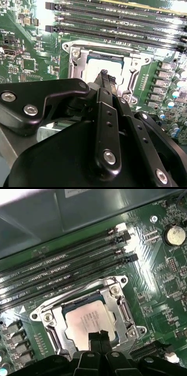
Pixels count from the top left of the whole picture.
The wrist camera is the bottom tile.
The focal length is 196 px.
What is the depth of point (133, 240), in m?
0.197
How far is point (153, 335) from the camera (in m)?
0.200
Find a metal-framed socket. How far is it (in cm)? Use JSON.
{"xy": [45, 317], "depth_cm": 18.5}
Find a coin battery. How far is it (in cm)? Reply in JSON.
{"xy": [173, 234], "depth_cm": 19.5}
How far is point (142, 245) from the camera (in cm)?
19.8
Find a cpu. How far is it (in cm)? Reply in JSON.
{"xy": [86, 316], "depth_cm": 18.6}
